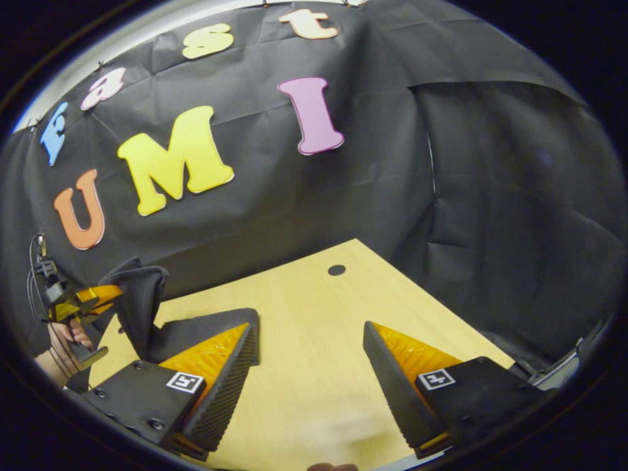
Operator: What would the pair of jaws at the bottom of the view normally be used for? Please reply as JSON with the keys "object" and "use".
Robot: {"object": "gripper jaws", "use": "grasping and holding objects"}
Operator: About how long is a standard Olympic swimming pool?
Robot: A standard Olympic swimming pool is 50 metres long.
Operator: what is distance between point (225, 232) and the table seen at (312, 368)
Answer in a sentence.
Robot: The vector from point (225, 232) to the table seen at (312, 368) has a length of 51.0 cm.
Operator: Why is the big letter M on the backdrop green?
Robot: The big letter M is actually yellow, not green.
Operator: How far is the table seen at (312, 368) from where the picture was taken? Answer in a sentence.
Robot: The table seen at (312, 368) sits 33.7 cm from the camera.
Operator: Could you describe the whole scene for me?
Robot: A wide-angle view looks past two gripper fingers towards a work surface, with dark fabric hung behind it. Colourful cut-out letters decorate the fabric, and at the left a hand is holding another device with cables.
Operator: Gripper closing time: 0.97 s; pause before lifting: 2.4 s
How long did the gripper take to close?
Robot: The gripper took 0.97 s to close.
